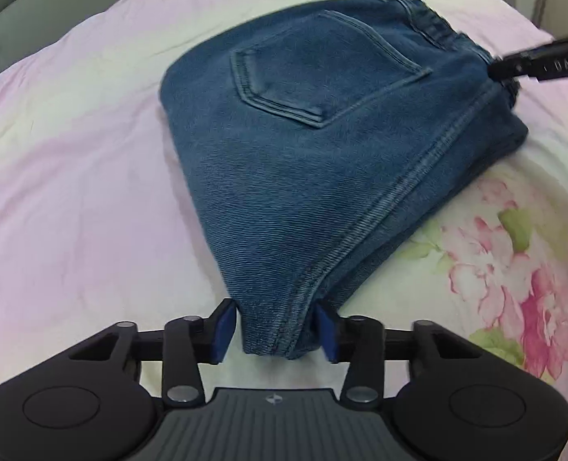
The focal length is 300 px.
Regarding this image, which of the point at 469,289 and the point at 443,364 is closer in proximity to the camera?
the point at 443,364

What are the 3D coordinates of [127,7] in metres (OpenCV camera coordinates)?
(-0.392, -0.574, 0.537)

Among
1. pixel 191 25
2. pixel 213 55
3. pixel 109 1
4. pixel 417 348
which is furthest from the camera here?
pixel 109 1

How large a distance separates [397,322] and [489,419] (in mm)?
126

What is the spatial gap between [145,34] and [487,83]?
1.792 feet

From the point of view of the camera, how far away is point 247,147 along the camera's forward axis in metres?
0.192

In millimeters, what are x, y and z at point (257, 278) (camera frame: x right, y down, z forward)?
(-13, 24, 149)

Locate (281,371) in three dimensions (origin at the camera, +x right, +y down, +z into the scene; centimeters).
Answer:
(-0.1, 8.2, 16.3)

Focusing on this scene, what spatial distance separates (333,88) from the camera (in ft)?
0.706

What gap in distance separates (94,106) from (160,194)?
0.225 metres

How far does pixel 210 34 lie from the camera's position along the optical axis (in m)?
0.388

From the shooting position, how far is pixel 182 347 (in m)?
0.081

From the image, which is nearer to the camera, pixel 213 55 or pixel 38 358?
pixel 38 358

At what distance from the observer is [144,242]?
0.710 ft

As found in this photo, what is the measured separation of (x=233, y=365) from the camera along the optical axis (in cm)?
16.6

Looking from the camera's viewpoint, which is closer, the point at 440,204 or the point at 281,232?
the point at 281,232

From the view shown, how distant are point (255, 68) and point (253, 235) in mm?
166

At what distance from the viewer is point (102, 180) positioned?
255 mm

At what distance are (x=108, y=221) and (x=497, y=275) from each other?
0.308 metres

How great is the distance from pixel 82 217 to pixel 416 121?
28.9cm

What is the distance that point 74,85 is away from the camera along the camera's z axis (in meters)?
0.374

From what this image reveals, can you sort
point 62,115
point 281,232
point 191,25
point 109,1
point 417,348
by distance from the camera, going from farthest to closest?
point 109,1 > point 191,25 > point 62,115 > point 281,232 > point 417,348

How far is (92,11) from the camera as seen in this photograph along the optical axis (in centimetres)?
62.0
